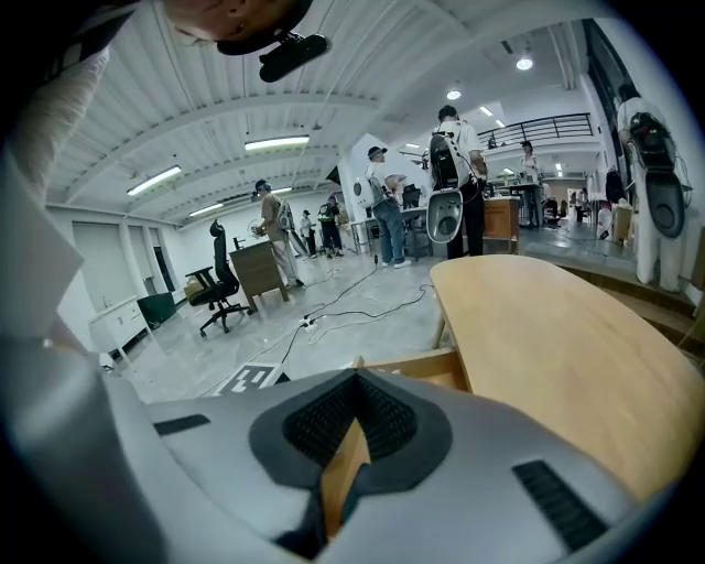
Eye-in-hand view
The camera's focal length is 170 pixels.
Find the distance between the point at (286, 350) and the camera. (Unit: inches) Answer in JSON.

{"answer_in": 41.6}

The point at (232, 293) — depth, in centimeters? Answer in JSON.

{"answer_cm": 171.5}

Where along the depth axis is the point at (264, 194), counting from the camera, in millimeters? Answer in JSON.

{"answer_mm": 2006}

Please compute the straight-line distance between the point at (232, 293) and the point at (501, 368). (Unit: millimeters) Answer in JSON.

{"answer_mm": 2264}

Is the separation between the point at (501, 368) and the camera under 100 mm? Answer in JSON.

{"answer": false}

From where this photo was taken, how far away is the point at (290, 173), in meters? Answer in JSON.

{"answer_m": 4.530}

